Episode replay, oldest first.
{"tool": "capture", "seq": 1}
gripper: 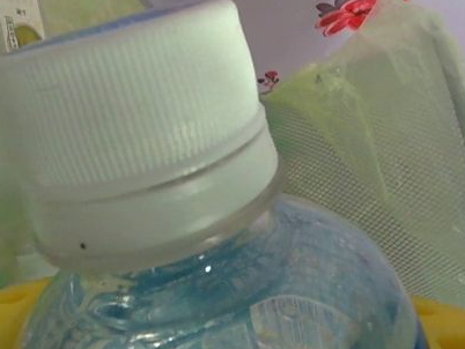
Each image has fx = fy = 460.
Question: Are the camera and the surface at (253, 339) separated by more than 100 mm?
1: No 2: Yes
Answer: 1

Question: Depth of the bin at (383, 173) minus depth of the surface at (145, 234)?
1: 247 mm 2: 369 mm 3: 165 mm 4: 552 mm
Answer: 1

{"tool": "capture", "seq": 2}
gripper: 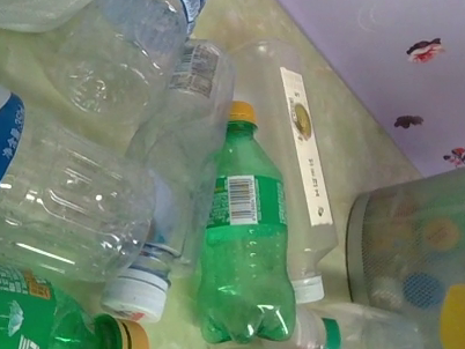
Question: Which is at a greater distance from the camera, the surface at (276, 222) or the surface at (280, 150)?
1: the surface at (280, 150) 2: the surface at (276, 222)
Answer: 1

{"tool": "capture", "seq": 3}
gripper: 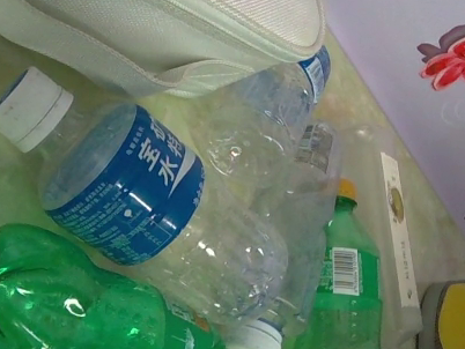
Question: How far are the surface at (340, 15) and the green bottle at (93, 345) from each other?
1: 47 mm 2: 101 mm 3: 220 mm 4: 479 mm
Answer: 4

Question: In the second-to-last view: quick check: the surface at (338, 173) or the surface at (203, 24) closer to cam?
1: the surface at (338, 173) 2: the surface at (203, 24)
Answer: 2

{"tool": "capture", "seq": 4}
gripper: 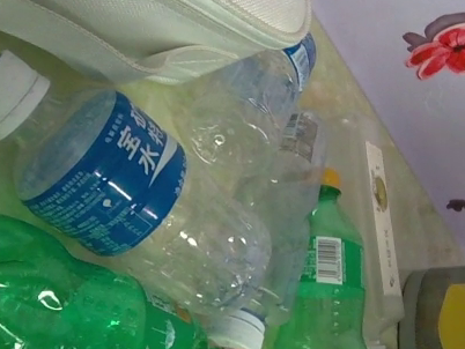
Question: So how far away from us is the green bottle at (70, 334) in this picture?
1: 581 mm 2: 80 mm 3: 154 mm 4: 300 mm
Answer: 3

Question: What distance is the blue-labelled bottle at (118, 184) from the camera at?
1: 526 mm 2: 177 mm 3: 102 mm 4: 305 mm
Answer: 2

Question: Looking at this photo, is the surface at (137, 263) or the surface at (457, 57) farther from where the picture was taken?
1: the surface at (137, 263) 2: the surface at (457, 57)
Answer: 2

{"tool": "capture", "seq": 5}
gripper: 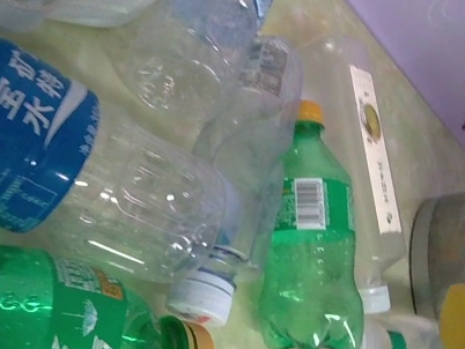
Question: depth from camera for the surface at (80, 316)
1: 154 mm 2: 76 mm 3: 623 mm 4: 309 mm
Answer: 1

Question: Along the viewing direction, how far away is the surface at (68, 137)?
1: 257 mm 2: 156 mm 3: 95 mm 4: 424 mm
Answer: 2

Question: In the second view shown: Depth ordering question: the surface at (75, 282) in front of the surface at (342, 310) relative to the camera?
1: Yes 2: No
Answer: 1

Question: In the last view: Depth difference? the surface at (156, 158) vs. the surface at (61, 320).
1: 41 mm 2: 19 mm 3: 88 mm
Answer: 1

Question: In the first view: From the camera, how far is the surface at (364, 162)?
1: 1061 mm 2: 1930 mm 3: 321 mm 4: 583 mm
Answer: 3

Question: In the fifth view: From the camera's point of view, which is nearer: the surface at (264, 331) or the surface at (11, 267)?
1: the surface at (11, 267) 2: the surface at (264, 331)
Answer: 1

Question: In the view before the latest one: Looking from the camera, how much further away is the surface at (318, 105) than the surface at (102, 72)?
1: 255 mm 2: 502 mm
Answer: 1

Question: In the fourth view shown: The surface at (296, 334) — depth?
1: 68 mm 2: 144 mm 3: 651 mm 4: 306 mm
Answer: 4

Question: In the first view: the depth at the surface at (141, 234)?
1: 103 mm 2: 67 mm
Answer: 2

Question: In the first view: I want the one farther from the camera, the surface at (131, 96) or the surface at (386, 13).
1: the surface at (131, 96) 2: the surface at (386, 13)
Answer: 2

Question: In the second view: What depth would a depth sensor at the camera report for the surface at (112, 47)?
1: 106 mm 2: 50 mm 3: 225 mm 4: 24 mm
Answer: 3

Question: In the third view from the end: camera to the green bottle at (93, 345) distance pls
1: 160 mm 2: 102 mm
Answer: 1

